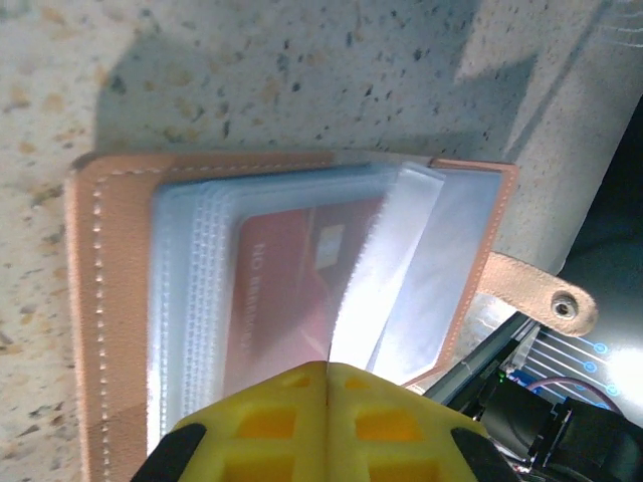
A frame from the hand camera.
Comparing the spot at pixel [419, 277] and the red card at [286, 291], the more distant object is the spot at pixel [419, 277].
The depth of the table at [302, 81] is 8.5 cm.
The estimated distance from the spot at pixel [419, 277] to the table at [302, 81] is 9.2 cm.
